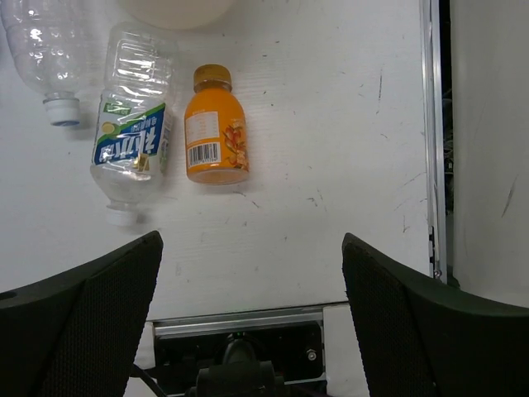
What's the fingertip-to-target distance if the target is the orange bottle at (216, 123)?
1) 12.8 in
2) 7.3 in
2) 7.3 in
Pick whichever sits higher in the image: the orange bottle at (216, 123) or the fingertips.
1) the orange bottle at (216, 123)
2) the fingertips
1) the orange bottle at (216, 123)
